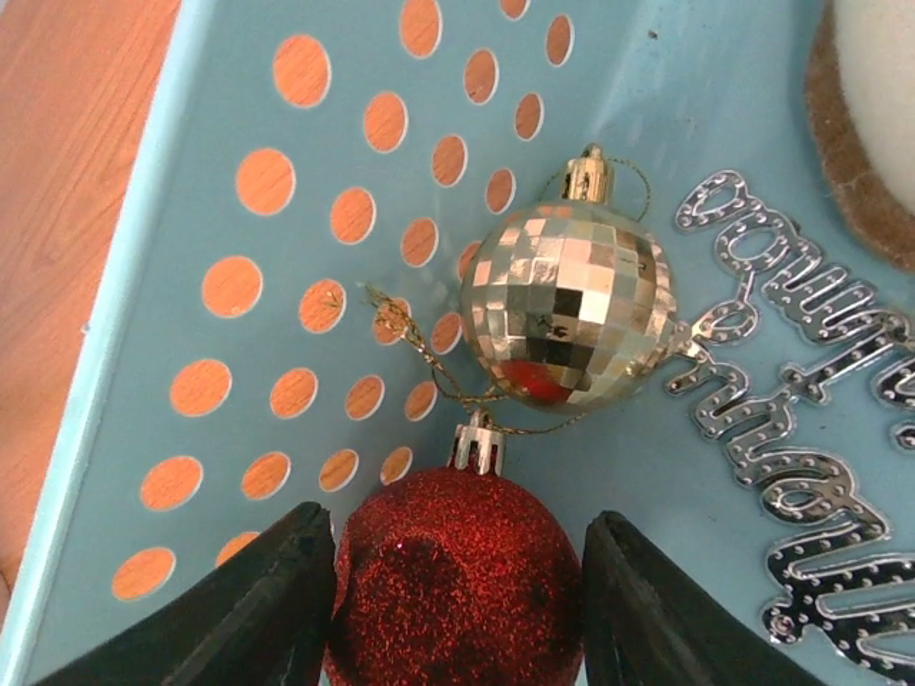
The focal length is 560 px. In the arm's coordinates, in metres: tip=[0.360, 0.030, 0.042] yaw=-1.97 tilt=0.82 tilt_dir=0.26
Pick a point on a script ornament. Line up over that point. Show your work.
Script ornament: at (782, 426)
Spot straight below the gripper: (465, 530)
Offset right in the image ≈ 0.047 m
Offset up in the image ≈ 0.018 m
Image right, in the arm's axes = (cos(yaw), sin(yaw)) = (cos(-1.97), sin(-1.97)) = (-0.389, -0.921)
Image up, in the arm's axes = (-sin(yaw), cos(yaw)) = (0.921, -0.389)
Move = offset right × image right + offset up × image up = 0.047 × (-0.389, -0.921) + 0.018 × (0.921, -0.389) = (-0.002, -0.050) m
Target = tip + move = (0.360, 0.030) + (-0.002, -0.050) = (0.358, -0.020) m
Distance to move = √((-0.002)² + (-0.050)²) = 0.050 m
Lined up to begin with (within 0.02 m)? 0.050 ≥ 0.02, so no
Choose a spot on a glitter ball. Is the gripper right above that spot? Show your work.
Glitter ball: at (455, 579)
Spot straight below the gripper: (465, 530)
Offset right in the image ≈ 0.005 m
Offset up in the image ≈ -0.005 m
Image right, in the arm's axes = (cos(yaw), sin(yaw)) = (cos(-1.97), sin(-1.97)) = (-0.389, -0.921)
Image up, in the arm's axes = (-sin(yaw), cos(yaw)) = (0.921, -0.389)
Move = offset right × image right + offset up × image up = 0.005 × (-0.389, -0.921) + (-0.005) × (0.921, -0.389) = (-0.007, -0.003) m
Target = tip + move = (0.360, 0.030) + (-0.007, -0.003) = (0.353, 0.027) m
Distance to move = √((-0.007)² + (-0.003)²) = 0.008 m
Lined up (within 0.02 m)? 0.008 < 0.02, so yes
